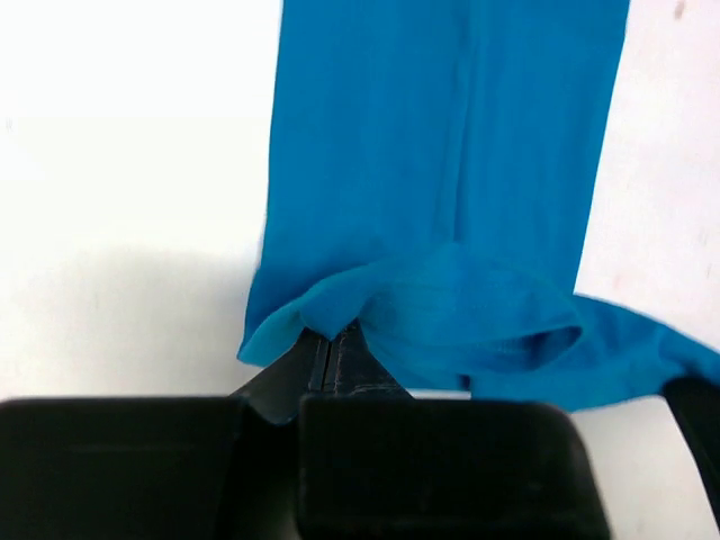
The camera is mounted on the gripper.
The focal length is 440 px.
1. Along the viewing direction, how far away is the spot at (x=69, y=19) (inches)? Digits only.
8.8
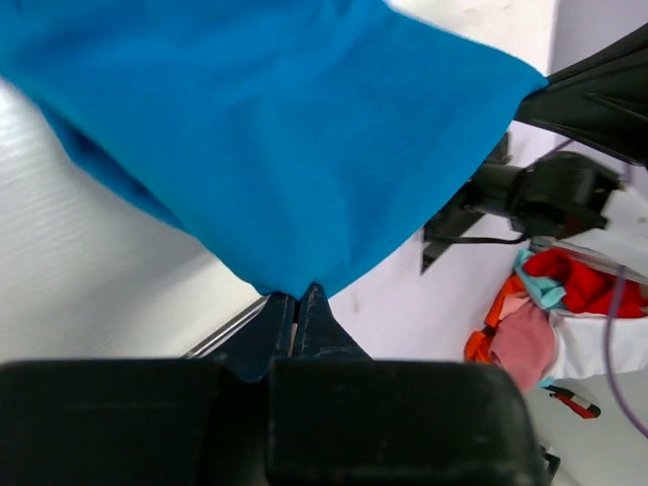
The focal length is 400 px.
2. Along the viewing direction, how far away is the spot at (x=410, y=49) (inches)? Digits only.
9.8
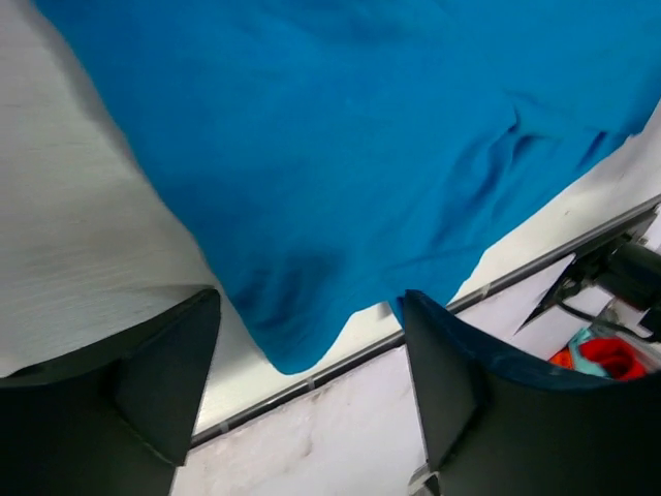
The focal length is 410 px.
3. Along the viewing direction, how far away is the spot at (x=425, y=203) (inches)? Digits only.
7.3
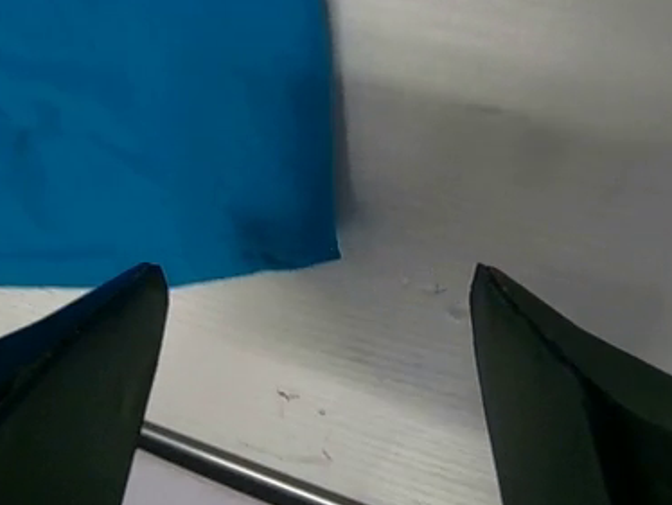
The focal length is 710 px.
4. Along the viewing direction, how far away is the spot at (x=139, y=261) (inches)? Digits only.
8.2
